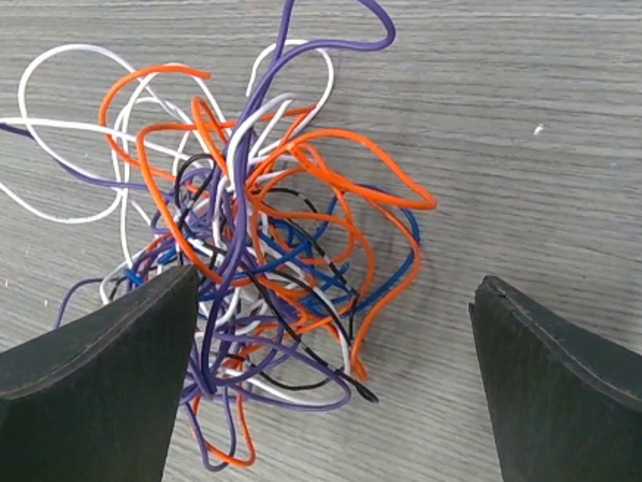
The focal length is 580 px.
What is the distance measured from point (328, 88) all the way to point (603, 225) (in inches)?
4.50

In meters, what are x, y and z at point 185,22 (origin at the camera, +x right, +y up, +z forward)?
(-0.064, 0.103, 0.270)

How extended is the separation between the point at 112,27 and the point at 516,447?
10.91 inches

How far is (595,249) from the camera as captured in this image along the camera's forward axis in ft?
0.582

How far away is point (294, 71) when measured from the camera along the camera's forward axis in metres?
0.238

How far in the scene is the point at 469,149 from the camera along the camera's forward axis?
19.9cm

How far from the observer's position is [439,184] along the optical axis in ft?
0.668

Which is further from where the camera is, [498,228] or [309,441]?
[309,441]

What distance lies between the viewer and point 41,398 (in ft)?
0.251

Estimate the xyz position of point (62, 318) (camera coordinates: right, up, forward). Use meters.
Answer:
(-0.128, -0.038, 0.290)

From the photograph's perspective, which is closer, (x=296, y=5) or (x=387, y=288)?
(x=387, y=288)

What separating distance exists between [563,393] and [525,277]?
103 mm

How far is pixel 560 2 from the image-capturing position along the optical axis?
18.8 centimetres

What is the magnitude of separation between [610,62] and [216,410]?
0.196 m

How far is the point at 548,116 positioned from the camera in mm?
187

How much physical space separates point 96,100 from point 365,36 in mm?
151

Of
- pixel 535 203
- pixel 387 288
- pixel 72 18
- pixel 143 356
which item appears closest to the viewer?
pixel 143 356

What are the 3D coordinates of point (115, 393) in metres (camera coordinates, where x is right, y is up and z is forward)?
(-0.035, -0.026, 0.100)

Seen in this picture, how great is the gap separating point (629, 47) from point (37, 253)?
285 mm

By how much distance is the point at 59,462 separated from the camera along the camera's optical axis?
0.082 metres

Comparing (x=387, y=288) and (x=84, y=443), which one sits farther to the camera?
(x=387, y=288)

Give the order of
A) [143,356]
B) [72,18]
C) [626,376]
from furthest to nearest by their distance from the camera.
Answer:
1. [72,18]
2. [143,356]
3. [626,376]

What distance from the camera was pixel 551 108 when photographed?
0.614 ft
